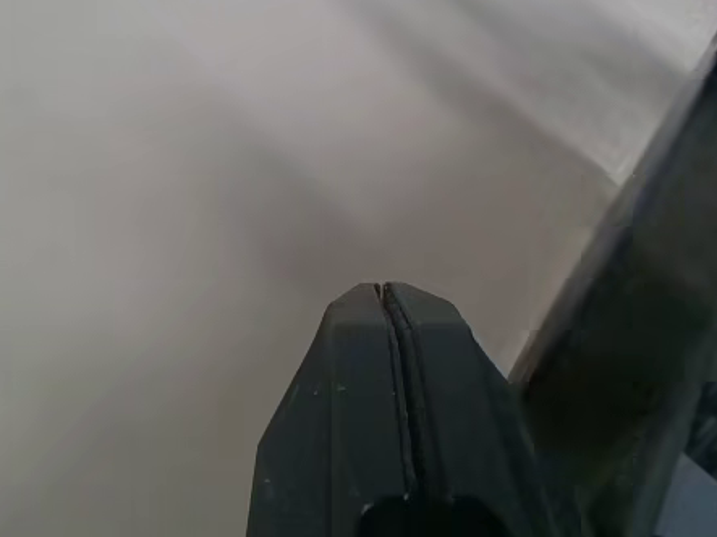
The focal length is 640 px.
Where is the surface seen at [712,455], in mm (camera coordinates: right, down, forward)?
(95, 50, 176)

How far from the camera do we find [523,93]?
0.26 m

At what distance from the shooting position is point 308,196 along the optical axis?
181 mm

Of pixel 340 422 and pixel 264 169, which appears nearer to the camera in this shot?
pixel 340 422

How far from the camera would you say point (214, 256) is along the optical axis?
156 millimetres

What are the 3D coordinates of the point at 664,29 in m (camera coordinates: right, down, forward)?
(0.171, -0.134, 0.360)

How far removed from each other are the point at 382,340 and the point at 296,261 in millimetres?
93

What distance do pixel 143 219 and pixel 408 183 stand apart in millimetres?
84

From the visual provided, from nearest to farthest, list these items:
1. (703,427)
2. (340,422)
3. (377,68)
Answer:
(340,422) → (703,427) → (377,68)

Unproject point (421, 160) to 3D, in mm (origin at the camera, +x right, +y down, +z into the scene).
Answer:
(20, -35, 210)

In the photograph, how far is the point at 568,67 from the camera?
28.7 cm

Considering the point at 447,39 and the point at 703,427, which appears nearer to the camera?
the point at 703,427

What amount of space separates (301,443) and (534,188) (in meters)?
0.18

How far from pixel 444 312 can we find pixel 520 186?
0.15m

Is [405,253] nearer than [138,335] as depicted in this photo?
No

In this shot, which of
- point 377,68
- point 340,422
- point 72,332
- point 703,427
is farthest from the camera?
point 377,68

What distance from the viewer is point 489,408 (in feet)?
0.21

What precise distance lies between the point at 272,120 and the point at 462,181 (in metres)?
0.07

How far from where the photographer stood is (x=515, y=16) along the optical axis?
0.984 ft

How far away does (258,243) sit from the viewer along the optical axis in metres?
0.16

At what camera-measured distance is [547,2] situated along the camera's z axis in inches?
12.77

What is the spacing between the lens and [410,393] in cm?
6.6
